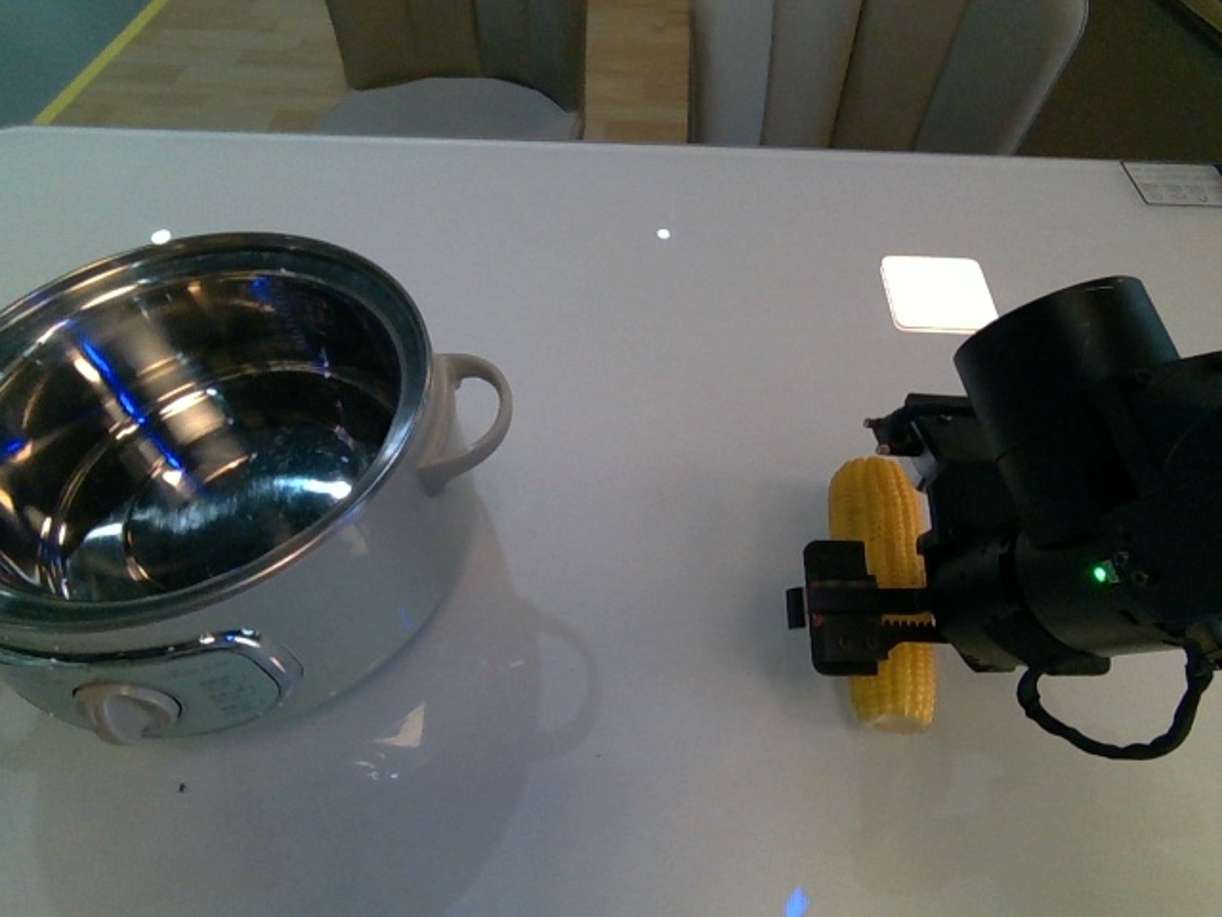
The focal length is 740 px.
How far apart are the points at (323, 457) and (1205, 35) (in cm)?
161.0
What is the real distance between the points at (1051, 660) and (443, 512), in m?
0.272
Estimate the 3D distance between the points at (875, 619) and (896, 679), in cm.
5.8
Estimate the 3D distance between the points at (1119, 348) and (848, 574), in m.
0.157
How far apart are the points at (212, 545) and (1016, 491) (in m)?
0.387
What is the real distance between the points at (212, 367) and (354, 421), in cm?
8.2
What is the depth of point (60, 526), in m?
0.407
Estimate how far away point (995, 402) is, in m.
0.259
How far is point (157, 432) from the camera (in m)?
0.432
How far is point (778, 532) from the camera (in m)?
0.491
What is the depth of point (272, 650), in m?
0.330
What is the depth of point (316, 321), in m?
0.446
